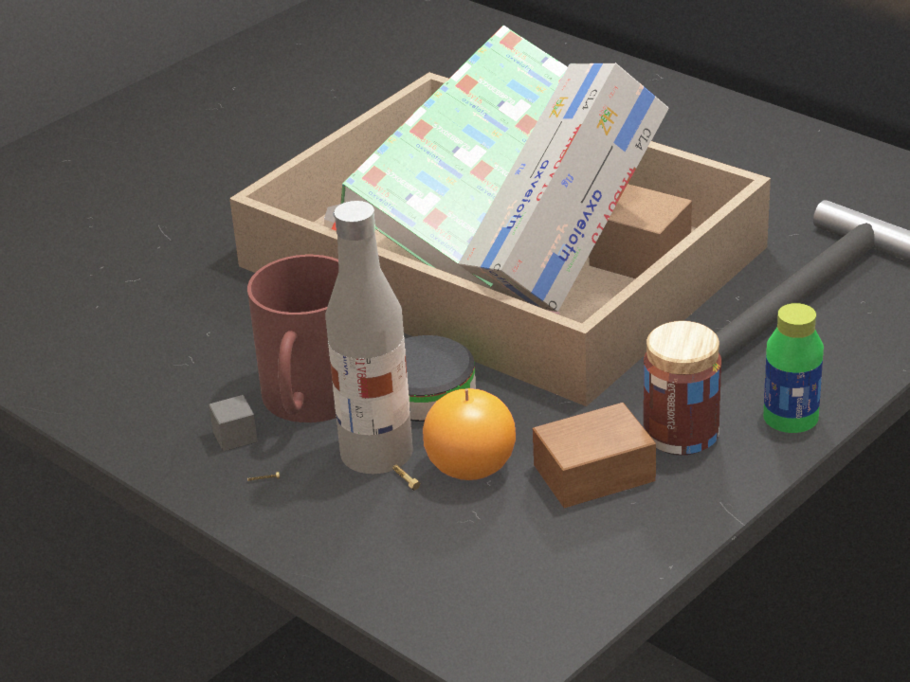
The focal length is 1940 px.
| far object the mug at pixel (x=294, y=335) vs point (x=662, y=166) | point (x=662, y=166) |
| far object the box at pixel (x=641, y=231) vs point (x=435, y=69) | point (x=435, y=69) |
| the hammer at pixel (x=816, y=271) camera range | 1.74 meters |
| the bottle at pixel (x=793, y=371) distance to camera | 1.56 meters |
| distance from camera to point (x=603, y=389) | 1.65 meters |
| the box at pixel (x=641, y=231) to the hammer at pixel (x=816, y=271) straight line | 0.16 meters |
